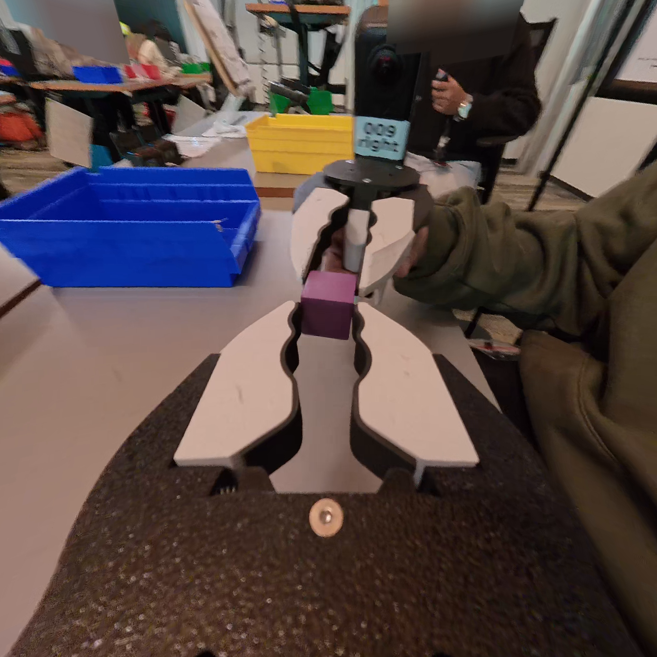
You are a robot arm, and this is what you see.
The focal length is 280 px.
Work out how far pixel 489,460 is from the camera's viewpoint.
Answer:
around 6.2 centimeters
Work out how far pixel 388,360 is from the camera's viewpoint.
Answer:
around 9.0 centimeters
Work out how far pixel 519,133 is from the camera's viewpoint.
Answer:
around 100.3 centimeters
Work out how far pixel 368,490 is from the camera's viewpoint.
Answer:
around 21.6 centimeters
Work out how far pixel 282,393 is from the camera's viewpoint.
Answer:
around 7.8 centimeters
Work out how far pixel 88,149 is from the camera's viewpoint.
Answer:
around 258.9 centimeters
